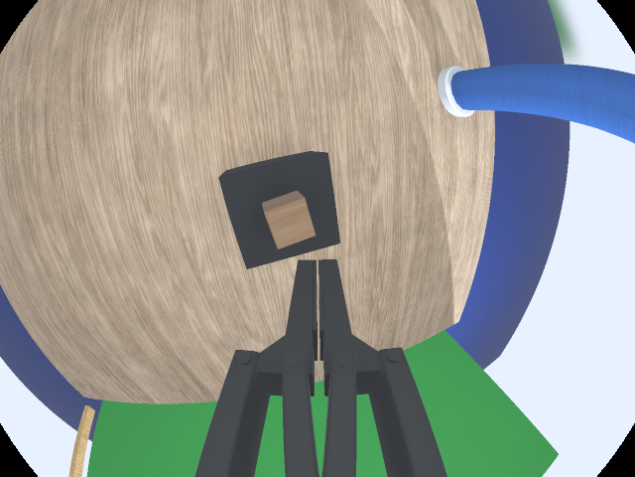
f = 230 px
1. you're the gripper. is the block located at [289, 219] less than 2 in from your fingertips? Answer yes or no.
No.
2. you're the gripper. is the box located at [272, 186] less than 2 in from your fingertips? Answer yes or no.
No.
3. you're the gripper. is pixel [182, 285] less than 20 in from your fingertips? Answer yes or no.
Yes.
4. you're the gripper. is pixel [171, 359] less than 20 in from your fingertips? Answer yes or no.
Yes.
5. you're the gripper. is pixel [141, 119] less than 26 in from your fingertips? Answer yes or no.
Yes.
